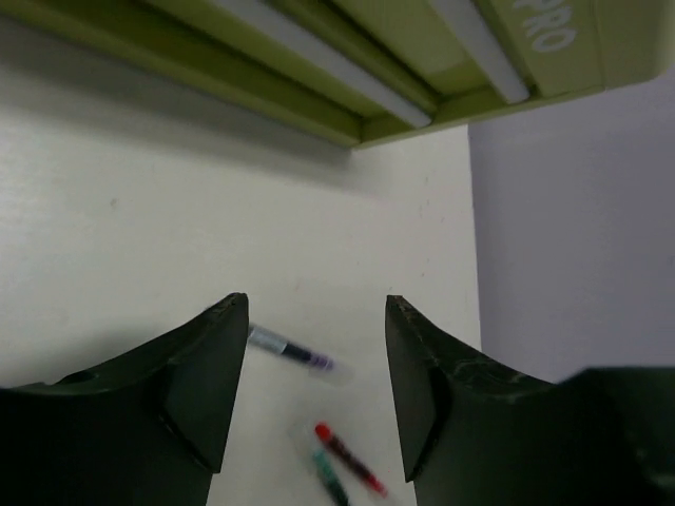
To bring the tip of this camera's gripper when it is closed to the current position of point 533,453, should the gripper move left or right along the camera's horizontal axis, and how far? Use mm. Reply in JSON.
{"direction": "right", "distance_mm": 29}

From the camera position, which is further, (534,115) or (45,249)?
(534,115)

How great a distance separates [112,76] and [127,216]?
2.48 inches

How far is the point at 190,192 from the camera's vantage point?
0.702 ft

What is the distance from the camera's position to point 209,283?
22.0 centimetres

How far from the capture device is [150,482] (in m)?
0.075

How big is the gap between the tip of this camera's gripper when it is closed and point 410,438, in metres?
0.061

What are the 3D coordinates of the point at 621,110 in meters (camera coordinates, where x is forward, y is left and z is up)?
(0.533, -0.381, 0.191)

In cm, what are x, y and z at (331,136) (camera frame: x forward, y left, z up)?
(30.4, -0.2, 8.8)

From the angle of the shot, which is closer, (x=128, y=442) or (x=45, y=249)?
(x=128, y=442)

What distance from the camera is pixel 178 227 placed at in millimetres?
207

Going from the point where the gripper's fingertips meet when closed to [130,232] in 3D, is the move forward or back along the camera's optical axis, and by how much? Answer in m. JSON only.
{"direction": "forward", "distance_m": 0.037}

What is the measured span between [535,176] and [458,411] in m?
0.615

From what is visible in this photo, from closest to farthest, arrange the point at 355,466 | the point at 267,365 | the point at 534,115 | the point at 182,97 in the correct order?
the point at 182,97 → the point at 267,365 → the point at 355,466 → the point at 534,115

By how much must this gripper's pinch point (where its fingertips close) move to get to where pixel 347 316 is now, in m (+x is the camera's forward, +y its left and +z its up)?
(0.174, -0.019, -0.030)

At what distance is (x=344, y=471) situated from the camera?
306 millimetres

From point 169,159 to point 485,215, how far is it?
0.536 m

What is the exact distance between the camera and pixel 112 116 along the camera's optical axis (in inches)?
7.20

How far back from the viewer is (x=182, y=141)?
0.694 feet

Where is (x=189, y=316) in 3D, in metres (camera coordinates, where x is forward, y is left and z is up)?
(0.209, 0.071, -0.030)

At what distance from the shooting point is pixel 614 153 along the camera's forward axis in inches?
21.19

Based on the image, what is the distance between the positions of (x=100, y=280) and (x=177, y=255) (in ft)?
0.128

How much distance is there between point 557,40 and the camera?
18.1 cm

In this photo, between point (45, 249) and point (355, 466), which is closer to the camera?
point (45, 249)

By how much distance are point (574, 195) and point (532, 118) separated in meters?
0.128

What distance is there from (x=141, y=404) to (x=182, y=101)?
0.184 metres

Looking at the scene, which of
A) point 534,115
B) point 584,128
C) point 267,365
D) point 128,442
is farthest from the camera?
point 534,115
